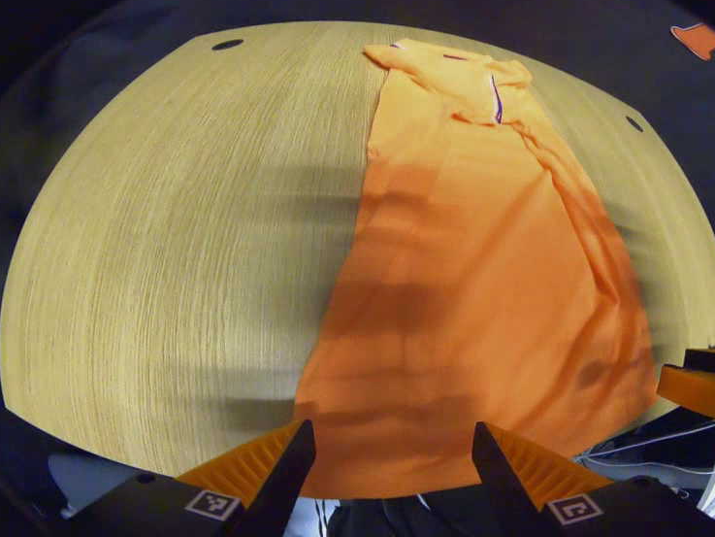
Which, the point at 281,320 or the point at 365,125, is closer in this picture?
the point at 281,320

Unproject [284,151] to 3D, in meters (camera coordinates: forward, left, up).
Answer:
(0.268, 0.070, 0.124)

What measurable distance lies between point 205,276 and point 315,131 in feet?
0.611

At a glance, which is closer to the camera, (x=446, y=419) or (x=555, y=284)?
(x=446, y=419)

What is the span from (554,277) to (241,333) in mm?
263

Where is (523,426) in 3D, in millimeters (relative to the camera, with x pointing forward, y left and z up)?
(187, -128, -139)

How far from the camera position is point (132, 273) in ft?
0.697

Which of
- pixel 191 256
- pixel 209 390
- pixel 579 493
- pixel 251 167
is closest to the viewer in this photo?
pixel 579 493

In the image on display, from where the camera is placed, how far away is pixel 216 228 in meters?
0.232

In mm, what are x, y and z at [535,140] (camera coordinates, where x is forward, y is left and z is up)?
(300, -203, 184)

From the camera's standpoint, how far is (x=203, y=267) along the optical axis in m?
0.218

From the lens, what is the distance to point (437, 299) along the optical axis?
221mm

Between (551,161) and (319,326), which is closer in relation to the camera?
(319,326)

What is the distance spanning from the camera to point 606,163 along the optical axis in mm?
324

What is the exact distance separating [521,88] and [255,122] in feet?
1.226

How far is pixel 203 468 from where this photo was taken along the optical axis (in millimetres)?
84

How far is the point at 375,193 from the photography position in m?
0.254

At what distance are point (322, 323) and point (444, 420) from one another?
0.382 feet

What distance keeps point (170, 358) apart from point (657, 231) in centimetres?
59.1

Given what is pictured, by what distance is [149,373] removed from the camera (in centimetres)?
18.5

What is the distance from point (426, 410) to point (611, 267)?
0.253m

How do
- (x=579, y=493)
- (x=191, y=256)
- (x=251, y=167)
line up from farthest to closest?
1. (x=251, y=167)
2. (x=191, y=256)
3. (x=579, y=493)

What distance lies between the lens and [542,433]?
18.5 centimetres
